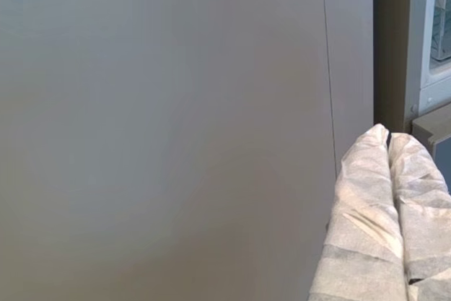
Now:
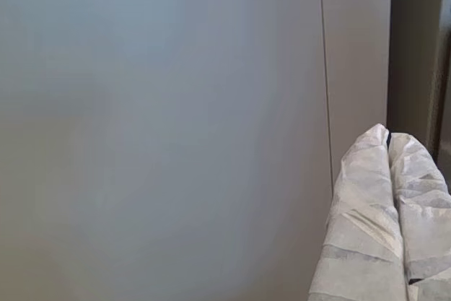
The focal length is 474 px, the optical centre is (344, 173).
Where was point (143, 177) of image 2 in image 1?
[231, 218]
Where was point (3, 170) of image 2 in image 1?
[166, 219]
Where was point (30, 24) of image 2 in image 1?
[188, 150]
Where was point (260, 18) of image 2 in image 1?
[297, 129]
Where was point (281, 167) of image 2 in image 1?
[307, 206]
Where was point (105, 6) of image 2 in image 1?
[222, 136]
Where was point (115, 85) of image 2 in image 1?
[222, 172]
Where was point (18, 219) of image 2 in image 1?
[168, 244]
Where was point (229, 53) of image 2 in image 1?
[280, 148]
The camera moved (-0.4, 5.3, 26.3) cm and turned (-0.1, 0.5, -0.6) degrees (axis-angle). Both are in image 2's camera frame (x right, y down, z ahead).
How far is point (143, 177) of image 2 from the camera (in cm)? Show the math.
In image 1: (231, 218)
Lens distortion: small
Corrected for the turn = (231, 218) rotated by (0.1, -0.5, 0.6) degrees = (226, 216)
Disparity in x = 226 − 143 = 83 px
Pixels from centre = 226 − 344 = -118 px
Depth = (focal length × move right − pixels from centre × move ahead) ÷ disparity = (474 × (-0.4) − (-118) × 26.3) ÷ 83 = (-189.6 − (-3103.4)) ÷ 83 = 2913.8 ÷ 83 = 35.1 cm
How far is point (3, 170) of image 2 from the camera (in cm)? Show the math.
In image 1: (166, 219)
Lens distortion: small
Corrected for the turn = (166, 219) rotated by (0.1, -0.5, 0.6) degrees = (161, 216)
Disparity in x = 161 − 3 = 158 px
Pixels from centre = 161 − 344 = -183 px
Depth = (focal length × move right − pixels from centre × move ahead) ÷ disparity = (474 × (-0.4) − (-183) × 26.3) ÷ 158 = (-189.6 − (-4812.9)) ÷ 158 = 4623.3 ÷ 158 = 29.3 cm
